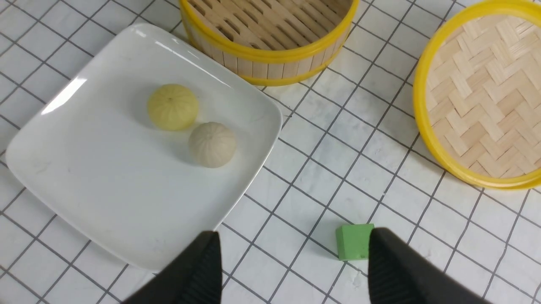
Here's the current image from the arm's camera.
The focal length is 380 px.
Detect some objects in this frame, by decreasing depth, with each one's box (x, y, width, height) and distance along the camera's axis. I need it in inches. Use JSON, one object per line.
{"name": "woven bamboo lid", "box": [188, 0, 164, 50], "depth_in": 19.1}
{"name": "bamboo steamer basket", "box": [179, 0, 180, 86], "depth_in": 18.9}
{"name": "bamboo steamer basket", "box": [413, 0, 128, 189], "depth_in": 18.7}
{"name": "white plate", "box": [6, 24, 276, 247], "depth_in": 17.2}
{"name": "yellow ball", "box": [147, 84, 51, 46], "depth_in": 16.6}
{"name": "beige ball", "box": [189, 122, 48, 46], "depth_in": 16.1}
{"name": "green block", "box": [336, 224, 38, 37], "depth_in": 15.3}

